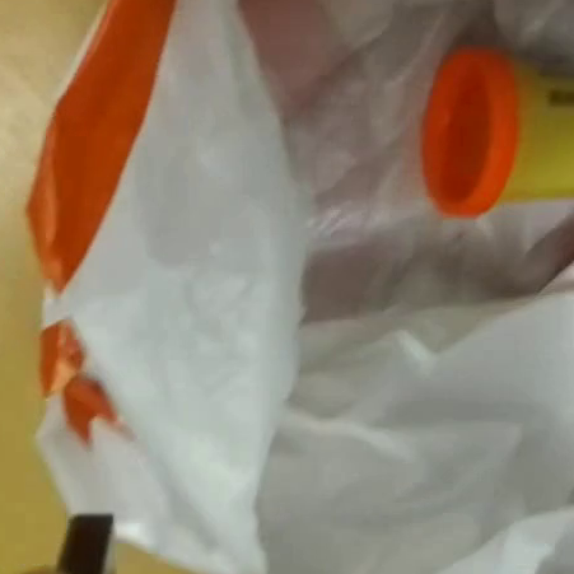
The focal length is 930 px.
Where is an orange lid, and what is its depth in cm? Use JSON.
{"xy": [472, 134], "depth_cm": 29.7}
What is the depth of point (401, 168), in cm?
31.7
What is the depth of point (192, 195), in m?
0.22
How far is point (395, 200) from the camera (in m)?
0.32
